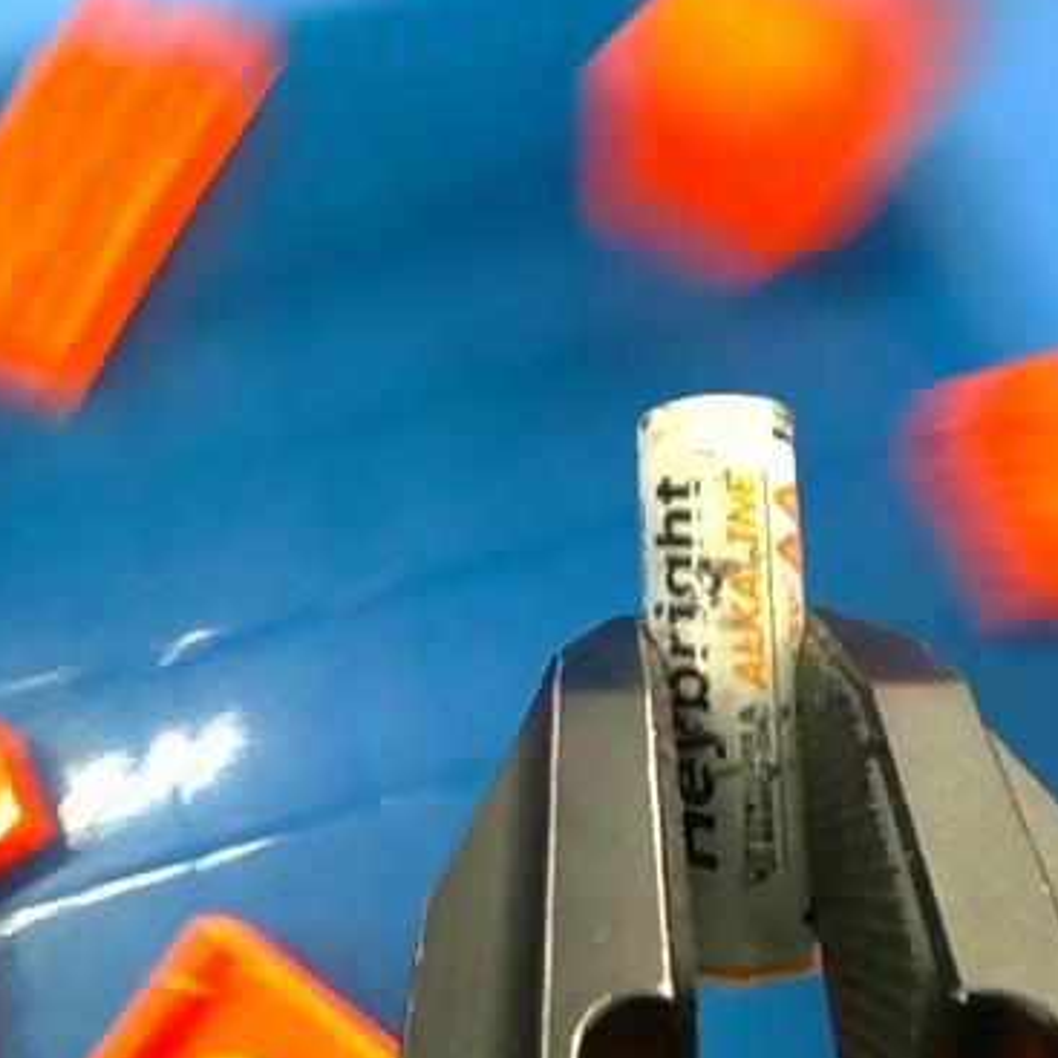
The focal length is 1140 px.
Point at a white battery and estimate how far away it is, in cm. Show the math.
Position in the image: (725, 664)
Edges: (714, 395), (742, 979)
Span in pixels = √((742 - 714)² + (979 - 395)²) = 585 px
Physical span ≈ 4.8 cm
Depth = focal length × physical span / span in pixels = 1140 × 4.8 / 585 = 9.4 cm
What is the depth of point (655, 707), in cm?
8.0
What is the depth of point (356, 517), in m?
0.158
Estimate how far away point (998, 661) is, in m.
0.141
